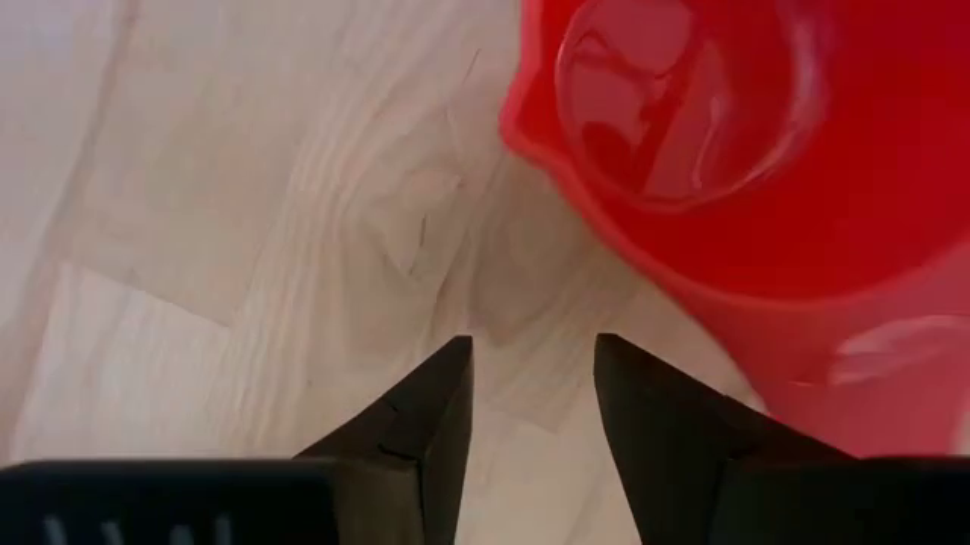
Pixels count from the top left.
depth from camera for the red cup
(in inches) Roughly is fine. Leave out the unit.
5

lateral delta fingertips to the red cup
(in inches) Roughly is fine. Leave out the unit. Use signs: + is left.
-2

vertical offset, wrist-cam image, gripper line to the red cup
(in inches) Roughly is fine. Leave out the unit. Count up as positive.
2

